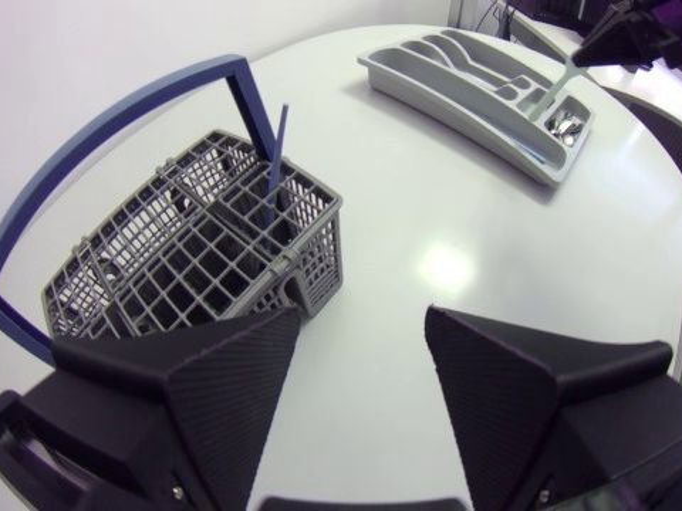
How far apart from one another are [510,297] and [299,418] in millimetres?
227

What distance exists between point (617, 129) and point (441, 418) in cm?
64.6

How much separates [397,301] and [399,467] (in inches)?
5.92

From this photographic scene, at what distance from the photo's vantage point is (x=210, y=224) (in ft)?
0.646

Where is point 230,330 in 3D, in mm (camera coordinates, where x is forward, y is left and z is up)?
(70, 25, -17)

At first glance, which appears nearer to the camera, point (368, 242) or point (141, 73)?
point (368, 242)

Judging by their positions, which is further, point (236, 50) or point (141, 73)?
point (236, 50)

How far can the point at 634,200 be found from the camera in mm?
342

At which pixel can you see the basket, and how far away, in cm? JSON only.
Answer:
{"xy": [191, 237], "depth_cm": 19.2}

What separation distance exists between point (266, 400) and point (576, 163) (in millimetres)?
516

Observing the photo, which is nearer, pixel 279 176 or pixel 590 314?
pixel 279 176

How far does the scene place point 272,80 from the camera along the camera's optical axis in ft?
1.686

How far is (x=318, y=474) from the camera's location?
21.7 cm

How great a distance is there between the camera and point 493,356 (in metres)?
0.061

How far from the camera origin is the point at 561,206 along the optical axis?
341 mm

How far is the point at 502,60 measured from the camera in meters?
0.491

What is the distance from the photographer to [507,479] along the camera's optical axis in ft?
0.164

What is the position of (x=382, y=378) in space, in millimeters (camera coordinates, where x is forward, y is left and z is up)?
(257, -34, -104)
